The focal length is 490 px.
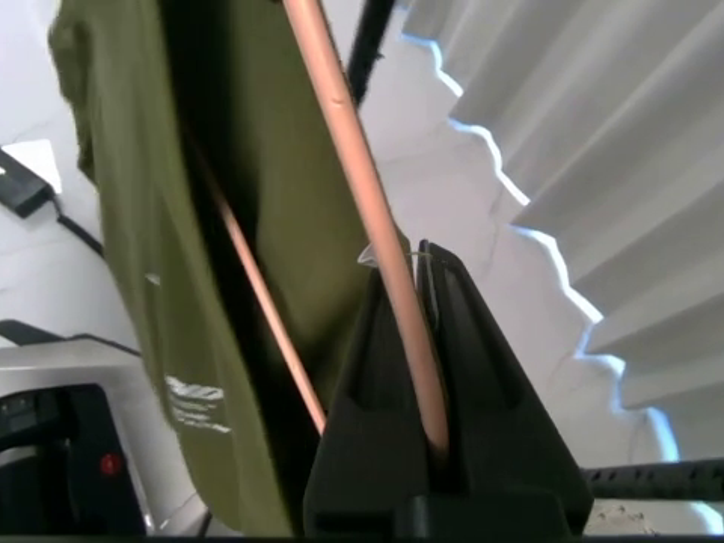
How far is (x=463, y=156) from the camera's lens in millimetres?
1517

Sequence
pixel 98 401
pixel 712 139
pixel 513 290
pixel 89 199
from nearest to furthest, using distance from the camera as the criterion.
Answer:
pixel 98 401
pixel 712 139
pixel 89 199
pixel 513 290

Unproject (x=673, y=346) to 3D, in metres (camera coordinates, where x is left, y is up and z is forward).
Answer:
(-0.728, -0.175, 1.112)

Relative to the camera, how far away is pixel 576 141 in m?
1.251

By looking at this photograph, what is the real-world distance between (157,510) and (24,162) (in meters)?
0.882

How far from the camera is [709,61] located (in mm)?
907

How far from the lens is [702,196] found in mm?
984

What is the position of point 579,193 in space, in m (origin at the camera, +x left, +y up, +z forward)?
(-0.574, 0.204, 1.264)

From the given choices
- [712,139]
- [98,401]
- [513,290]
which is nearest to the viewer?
[98,401]

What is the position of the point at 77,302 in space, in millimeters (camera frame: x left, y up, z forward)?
(613, -67, 1060)

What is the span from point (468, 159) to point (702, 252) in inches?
27.88

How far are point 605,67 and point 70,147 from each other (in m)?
1.291

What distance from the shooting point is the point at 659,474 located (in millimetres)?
518

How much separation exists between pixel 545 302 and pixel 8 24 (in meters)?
1.623

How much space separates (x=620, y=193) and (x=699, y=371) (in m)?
0.446

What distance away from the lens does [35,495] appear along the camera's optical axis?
0.720 metres

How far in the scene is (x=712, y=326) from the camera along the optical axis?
1.013m

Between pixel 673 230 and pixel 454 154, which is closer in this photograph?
pixel 673 230

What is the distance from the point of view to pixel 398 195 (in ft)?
4.554

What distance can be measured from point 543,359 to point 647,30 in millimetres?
806

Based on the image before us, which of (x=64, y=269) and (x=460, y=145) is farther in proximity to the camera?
(x=460, y=145)

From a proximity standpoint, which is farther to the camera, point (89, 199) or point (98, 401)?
point (89, 199)

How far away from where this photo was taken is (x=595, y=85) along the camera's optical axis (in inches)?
45.42
